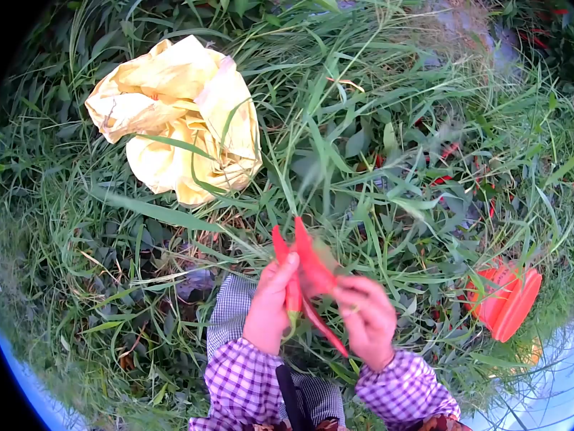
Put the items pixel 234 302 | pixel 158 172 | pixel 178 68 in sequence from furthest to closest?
pixel 234 302 > pixel 158 172 > pixel 178 68

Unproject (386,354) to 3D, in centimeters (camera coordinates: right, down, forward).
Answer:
(12.7, 18.7, 22.9)

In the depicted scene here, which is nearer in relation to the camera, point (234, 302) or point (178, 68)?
point (178, 68)

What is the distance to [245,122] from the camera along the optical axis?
355mm

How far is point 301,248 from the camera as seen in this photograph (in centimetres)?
30.9

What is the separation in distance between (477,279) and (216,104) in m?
0.55

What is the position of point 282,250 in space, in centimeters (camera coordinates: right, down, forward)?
(-0.8, 5.1, 32.0)

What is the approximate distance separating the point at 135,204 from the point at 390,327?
325 mm

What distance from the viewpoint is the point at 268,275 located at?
0.30 meters

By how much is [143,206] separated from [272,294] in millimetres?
192

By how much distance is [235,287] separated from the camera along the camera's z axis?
0.45 metres

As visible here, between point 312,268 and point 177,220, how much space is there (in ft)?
0.57

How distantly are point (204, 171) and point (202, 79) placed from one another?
156 mm

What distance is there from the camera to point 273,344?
262 millimetres

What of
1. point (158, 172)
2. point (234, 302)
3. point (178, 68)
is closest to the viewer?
point (178, 68)

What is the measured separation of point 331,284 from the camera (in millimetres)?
254

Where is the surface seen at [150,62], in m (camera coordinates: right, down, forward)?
(-0.186, -0.197, 0.194)

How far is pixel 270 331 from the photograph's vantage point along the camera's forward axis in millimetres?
261

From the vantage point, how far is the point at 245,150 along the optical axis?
14.61 inches

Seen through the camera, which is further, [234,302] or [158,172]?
[234,302]

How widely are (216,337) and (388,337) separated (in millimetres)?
316

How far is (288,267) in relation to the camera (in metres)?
0.28

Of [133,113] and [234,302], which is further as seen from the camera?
[234,302]
